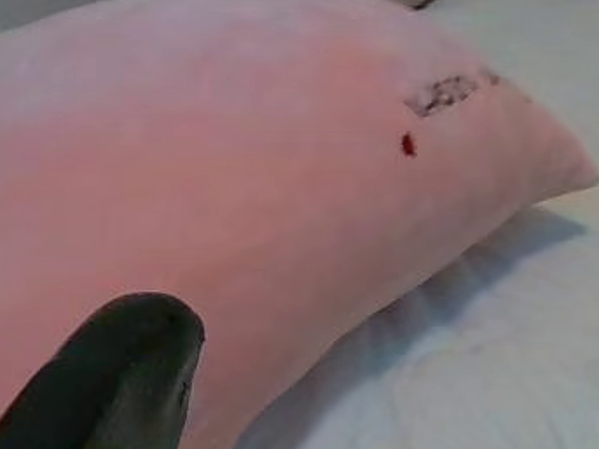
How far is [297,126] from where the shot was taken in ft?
0.98

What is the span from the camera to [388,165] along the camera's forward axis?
312 mm

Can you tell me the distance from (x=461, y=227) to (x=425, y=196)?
0.111 ft

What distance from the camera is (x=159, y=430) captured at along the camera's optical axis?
0.289 feet

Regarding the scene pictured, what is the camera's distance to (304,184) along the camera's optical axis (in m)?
0.29

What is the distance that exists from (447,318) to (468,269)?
0.161 ft

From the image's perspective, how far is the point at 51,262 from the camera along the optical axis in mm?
234

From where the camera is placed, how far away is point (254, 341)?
0.26 m

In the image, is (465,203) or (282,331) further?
(465,203)

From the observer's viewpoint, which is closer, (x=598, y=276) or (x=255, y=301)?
(x=255, y=301)

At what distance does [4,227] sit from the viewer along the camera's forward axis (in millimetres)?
239

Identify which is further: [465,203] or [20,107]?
[465,203]

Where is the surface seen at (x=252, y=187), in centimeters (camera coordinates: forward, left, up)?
(27.4, 1.7, 1.3)

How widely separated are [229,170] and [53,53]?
0.10m

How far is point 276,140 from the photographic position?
0.953ft

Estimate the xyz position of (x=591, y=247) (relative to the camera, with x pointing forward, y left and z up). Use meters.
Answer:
(0.428, -0.182, -0.014)

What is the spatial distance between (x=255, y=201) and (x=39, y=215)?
0.07 meters
